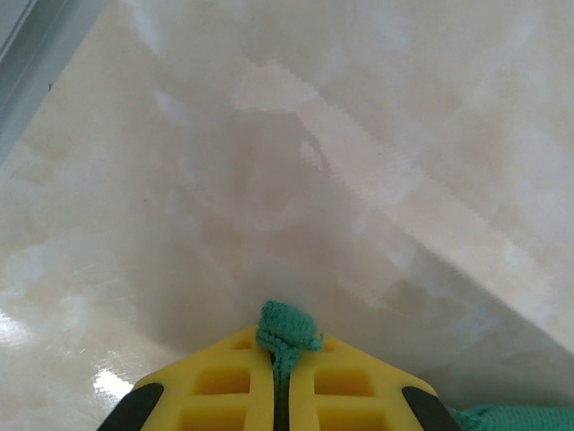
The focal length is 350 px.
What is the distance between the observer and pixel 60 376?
0.092m

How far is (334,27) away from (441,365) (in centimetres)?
9.8

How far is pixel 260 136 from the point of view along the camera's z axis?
0.087m

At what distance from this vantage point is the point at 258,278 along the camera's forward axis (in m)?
0.093

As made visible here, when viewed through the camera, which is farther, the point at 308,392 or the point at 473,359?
the point at 473,359

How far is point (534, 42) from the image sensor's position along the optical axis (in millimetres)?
90

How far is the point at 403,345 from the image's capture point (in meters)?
0.101

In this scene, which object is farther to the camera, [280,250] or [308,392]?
[280,250]

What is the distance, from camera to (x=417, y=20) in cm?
8.6

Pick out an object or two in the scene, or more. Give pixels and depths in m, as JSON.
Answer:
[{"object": "metal rail", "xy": [36, 55], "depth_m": 0.091}]

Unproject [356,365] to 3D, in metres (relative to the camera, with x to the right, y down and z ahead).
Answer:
(0.015, 0.030, 0.071)

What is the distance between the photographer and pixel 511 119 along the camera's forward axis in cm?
9.3

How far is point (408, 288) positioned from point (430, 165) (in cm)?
3.4

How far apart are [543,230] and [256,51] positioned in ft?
0.304

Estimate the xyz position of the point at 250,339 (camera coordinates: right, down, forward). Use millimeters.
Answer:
(-7, 29, 84)

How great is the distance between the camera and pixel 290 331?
0.274ft

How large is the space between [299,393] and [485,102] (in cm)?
8.4
